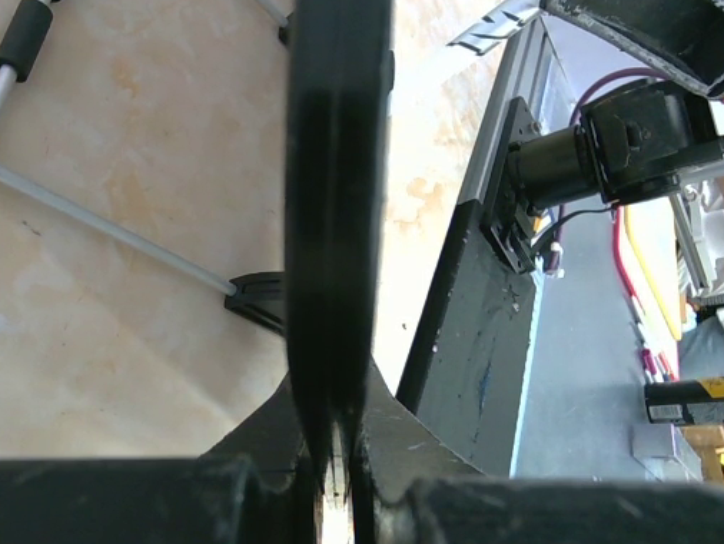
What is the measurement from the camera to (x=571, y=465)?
506mm

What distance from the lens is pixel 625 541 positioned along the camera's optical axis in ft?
0.121

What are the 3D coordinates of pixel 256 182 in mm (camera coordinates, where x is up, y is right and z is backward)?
(41, -49, -256)

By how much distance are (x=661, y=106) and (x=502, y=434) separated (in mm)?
260

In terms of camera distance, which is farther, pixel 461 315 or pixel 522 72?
pixel 522 72

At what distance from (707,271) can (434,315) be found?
1319mm

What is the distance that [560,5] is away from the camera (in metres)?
0.169

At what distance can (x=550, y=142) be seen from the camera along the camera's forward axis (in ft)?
1.584

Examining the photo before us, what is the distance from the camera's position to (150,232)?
8.08 inches

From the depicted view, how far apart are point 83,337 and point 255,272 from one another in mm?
83

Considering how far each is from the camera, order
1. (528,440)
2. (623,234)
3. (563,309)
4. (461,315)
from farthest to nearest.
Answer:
(623,234)
(563,309)
(528,440)
(461,315)

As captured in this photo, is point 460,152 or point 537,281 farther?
point 537,281

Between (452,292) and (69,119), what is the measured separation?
0.872 feet

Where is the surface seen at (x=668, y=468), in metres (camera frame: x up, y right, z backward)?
(-0.243, 0.378, -0.696)

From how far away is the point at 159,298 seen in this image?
7.98 inches

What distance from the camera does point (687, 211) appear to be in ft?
4.523

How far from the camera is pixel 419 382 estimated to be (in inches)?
13.25

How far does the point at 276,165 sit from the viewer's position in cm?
27.0

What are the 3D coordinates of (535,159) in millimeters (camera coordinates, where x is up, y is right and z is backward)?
(95, 147, -486)

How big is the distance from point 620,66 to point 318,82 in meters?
0.821

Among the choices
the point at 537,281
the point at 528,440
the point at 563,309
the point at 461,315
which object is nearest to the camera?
the point at 461,315

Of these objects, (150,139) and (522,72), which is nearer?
(150,139)

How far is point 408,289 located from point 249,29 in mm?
171
